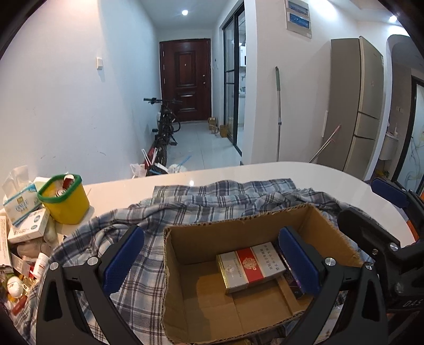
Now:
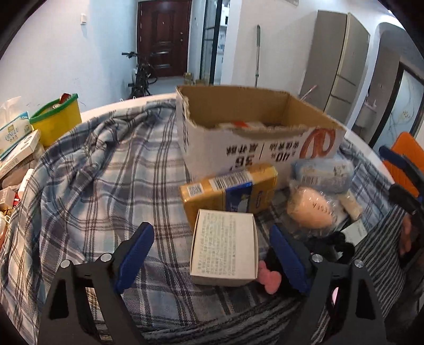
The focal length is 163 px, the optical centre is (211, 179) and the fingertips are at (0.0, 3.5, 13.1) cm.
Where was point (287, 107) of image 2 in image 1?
[306, 219]
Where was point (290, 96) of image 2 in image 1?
[310, 208]
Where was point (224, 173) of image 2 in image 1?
out of view
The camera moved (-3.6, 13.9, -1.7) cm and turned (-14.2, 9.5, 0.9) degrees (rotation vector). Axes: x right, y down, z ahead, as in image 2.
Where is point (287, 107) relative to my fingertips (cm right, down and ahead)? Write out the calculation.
Match in image 1: (306, 219)
Lens distortion: too large to triangulate
Depth by eye ~ 26.3 cm
Right of the camera ~ 14.3 cm
Down from the camera ~ -13.5 cm
From the fingertips = (right, down, depth) - fingertips = (14.3, -13.5, 26.3) - (0.0, 3.5, 13.1) = (14.3, -17.0, 13.2) cm
Between the fingers? no
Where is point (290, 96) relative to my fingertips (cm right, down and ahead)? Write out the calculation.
Match in image 1: (310, 208)
Lens distortion: too large to triangulate
Depth by eye ~ 24.9 cm
Right of the camera ~ 14.6 cm
Down from the camera ~ -15.4 cm
From the fingertips = (right, down, depth) - fingertips = (14.6, -15.4, 24.9) - (0.0, 3.5, 13.1) = (14.6, -18.9, 11.8) cm
Between the fingers? no
